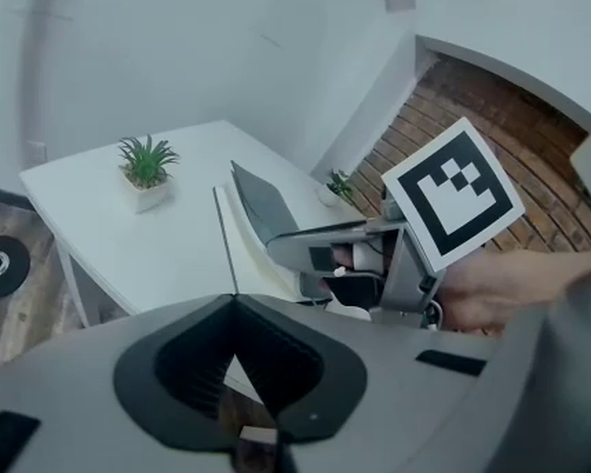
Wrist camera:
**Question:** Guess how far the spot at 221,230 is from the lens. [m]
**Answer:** 0.275 m from the camera.

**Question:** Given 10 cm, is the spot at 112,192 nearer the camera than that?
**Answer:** Nope

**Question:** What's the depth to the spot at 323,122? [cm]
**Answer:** I'd estimate 81.4 cm.

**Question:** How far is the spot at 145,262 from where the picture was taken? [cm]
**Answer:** Somewhere near 18.0 cm.

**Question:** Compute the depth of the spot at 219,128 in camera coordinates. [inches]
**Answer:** Around 20.2 in.

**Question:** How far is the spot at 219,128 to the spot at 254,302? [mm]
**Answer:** Around 567 mm.

